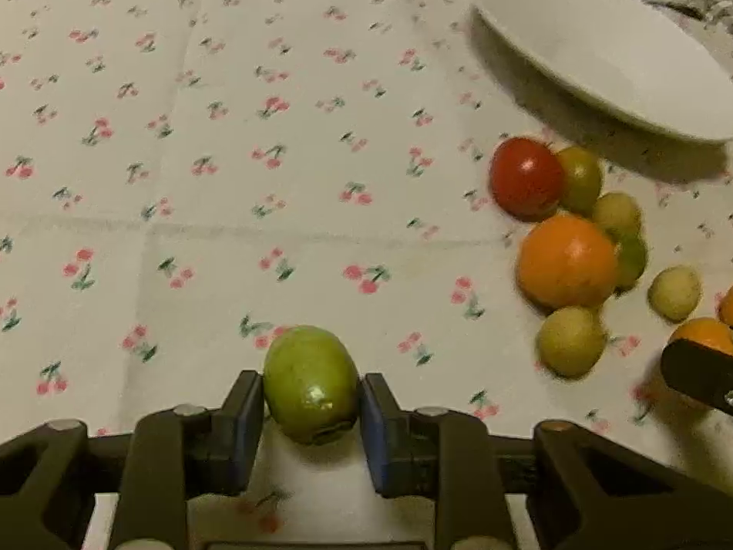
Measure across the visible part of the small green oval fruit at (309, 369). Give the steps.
Actual size: about 3.2 cm
Endpoints: (306, 326), (316, 444)
Size in pixels = sqrt((316 - 306)^2 + (444 - 326)^2) = 118 px
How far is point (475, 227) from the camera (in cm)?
24.7
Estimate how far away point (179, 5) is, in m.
0.33
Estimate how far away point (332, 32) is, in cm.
33.2
